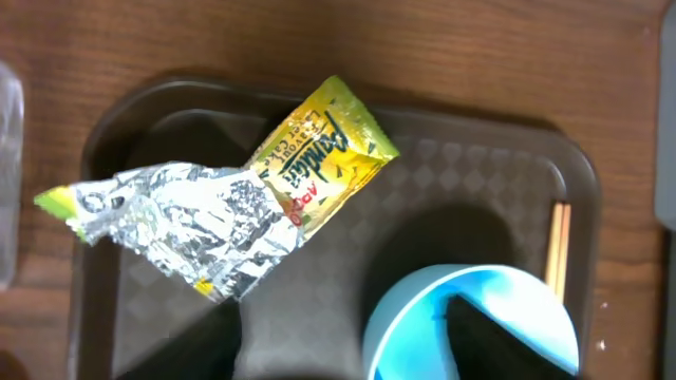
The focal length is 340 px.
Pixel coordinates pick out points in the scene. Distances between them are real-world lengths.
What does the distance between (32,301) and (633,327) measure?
15.40 inches

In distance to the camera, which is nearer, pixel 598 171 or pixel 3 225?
pixel 3 225

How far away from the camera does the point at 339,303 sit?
204 mm

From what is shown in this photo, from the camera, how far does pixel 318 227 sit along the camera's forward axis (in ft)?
0.60

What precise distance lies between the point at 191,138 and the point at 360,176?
91 mm

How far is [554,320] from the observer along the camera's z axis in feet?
0.61

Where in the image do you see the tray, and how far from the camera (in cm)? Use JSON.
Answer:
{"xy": [481, 195], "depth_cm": 22.3}

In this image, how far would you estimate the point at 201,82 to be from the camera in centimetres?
17.1

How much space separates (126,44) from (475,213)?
0.22m

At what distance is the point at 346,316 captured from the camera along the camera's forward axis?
0.673 ft

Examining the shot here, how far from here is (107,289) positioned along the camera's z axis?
0.565 ft

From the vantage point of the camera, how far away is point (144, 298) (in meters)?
0.18

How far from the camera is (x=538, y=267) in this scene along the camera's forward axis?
23.6cm

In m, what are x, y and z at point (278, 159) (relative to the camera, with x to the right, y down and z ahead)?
(-0.031, -0.015, 0.171)

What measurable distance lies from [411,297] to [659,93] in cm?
25.5

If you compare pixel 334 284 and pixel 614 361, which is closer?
pixel 334 284

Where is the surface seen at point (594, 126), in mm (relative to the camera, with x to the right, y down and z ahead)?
(182, -46, 243)

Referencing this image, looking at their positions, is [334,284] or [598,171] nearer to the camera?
[334,284]
